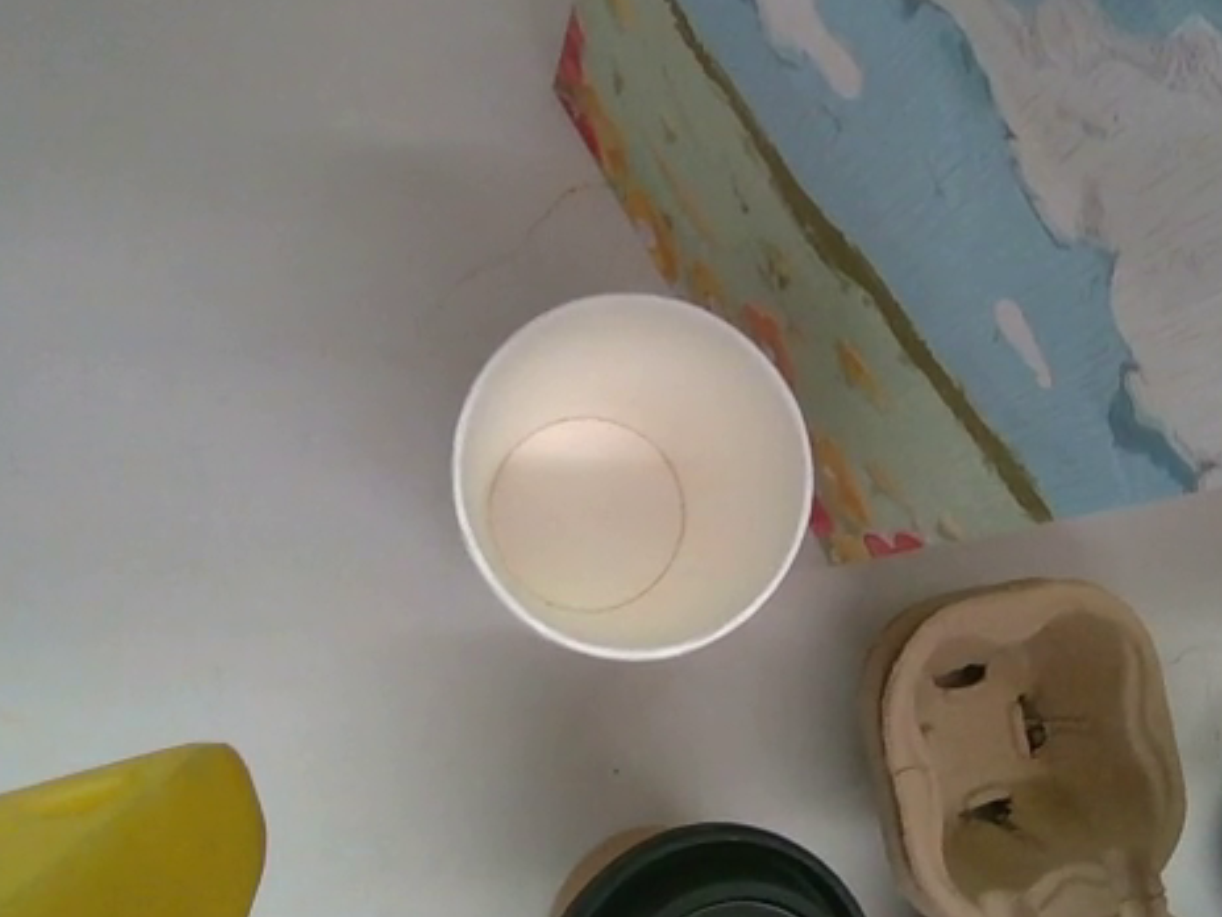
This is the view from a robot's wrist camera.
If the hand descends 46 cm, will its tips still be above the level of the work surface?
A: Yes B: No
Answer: B
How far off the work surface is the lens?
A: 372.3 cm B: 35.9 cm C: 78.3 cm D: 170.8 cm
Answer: B
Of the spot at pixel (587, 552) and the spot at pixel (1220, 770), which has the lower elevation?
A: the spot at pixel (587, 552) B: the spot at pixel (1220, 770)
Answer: B
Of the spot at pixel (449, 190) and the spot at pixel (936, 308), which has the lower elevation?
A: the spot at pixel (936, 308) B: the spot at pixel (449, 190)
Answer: B
